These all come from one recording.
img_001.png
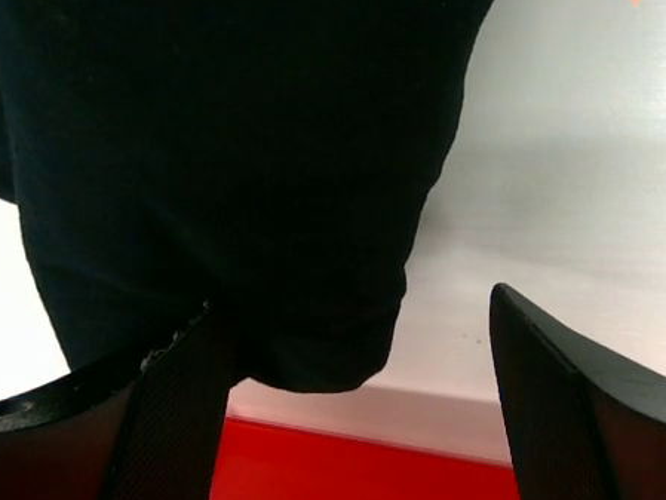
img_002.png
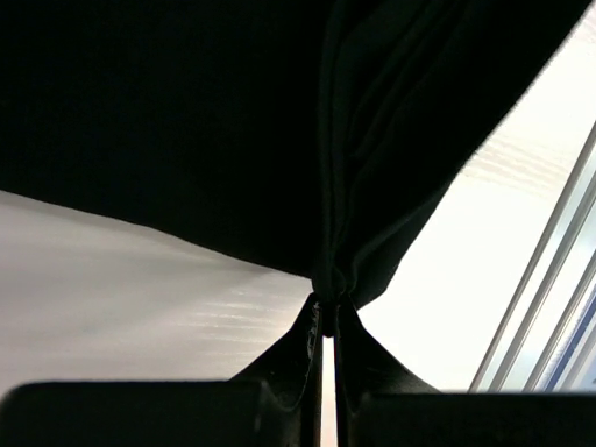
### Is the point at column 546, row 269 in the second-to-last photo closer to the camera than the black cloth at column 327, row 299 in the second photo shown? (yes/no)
no

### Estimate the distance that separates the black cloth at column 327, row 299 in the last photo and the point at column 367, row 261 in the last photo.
approximately 2.6 cm

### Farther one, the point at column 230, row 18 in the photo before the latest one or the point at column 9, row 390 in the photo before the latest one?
the point at column 9, row 390 in the photo before the latest one

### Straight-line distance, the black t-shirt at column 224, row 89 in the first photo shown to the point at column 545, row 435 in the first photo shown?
approximately 8.3 cm

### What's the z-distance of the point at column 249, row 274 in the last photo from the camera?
approximately 16.1 cm

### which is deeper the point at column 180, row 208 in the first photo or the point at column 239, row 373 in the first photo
the point at column 239, row 373 in the first photo

